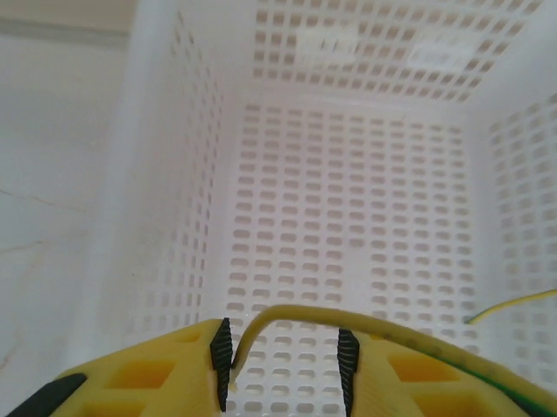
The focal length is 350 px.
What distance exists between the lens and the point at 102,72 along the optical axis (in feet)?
0.834

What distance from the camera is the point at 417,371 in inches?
2.82

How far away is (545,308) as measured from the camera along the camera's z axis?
0.673 ft

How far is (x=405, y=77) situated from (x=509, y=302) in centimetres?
16.9

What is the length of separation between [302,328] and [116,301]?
0.421 feet

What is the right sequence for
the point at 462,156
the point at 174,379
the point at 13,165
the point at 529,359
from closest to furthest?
1. the point at 174,379
2. the point at 529,359
3. the point at 13,165
4. the point at 462,156

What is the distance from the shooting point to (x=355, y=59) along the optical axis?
0.232 m

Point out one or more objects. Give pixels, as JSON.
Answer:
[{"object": "yellowish cable", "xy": [305, 313]}]

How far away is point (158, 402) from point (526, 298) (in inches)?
9.41

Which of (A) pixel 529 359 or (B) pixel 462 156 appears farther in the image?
(B) pixel 462 156

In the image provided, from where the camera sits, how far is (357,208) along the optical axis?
0.793ft

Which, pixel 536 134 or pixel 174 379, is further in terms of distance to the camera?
pixel 536 134

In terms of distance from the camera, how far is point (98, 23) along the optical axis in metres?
0.265

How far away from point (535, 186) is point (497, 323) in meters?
0.094

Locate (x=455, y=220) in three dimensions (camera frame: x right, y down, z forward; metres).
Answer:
(0.128, 0.009, 0.246)

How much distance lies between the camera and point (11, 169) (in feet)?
0.755

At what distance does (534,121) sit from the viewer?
22.4cm

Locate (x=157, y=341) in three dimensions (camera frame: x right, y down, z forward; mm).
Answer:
(-27, 30, 77)
